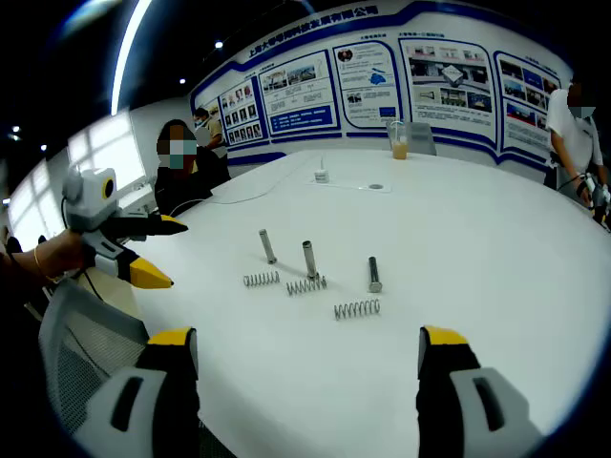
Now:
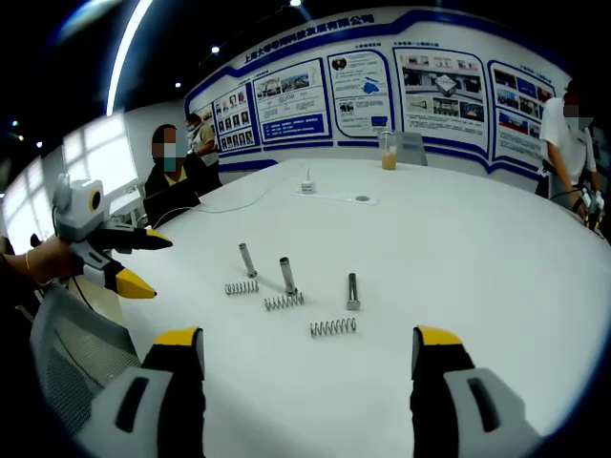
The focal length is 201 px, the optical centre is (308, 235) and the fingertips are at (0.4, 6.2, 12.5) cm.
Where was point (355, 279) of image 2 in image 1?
[375, 262]
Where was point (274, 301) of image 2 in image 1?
[296, 286]
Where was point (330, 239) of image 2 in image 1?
[348, 224]
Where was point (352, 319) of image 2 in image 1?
[376, 300]
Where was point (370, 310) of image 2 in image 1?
[392, 292]
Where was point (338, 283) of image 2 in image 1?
[359, 267]
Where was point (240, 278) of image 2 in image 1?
[259, 266]
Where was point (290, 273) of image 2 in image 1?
[312, 257]
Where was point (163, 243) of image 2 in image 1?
[180, 228]
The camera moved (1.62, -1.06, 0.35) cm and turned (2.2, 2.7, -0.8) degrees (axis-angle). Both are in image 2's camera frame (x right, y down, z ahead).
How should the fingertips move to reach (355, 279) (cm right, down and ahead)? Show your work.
Same point in image 1: (375, 262)
Lens distortion: too large to triangulate
Estimated depth ~ 26.4 cm
Right of the camera ~ 6.3 cm
Down from the camera ~ 5.9 cm
Offset = (right, down, depth) - fingertips = (6.3, 5.9, 26.4) - (0.4, 6.2, 12.5) = (5.9, -0.3, 13.9) cm
Between the fingers? no
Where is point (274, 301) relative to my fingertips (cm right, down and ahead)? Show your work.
Same point in image 1: (296, 286)
Lens distortion: too large to triangulate
Estimated depth ~ 25.2 cm
Right of the camera ~ -4.5 cm
Down from the camera ~ 8.7 cm
Offset = (right, down, depth) - fingertips = (-4.5, 8.7, 25.2) - (0.4, 6.2, 12.5) = (-4.9, 2.5, 12.7) cm
Between the fingers? no
